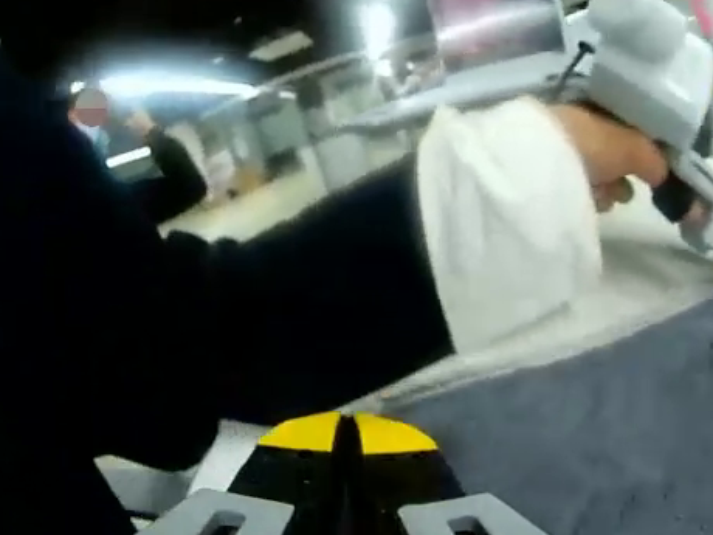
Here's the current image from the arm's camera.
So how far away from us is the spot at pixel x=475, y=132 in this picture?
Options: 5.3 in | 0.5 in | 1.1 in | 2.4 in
5.3 in
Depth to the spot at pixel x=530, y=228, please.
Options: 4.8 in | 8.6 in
4.8 in
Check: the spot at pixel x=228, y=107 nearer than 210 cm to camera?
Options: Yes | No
No
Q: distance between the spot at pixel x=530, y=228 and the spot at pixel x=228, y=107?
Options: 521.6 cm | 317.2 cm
521.6 cm
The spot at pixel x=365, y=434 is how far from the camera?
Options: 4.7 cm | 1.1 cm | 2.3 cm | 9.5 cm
9.5 cm
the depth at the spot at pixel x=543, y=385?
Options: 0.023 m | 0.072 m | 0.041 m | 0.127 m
0.127 m
